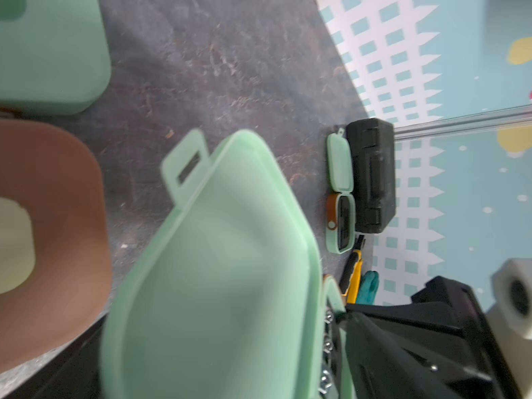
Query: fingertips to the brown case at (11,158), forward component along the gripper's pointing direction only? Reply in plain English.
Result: Close to 3.6 centimetres.
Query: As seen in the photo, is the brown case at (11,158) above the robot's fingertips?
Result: Yes.
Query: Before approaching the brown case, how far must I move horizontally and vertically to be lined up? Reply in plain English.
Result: Slide 10.0 centimetres to the left and 5.7 centimetres up.
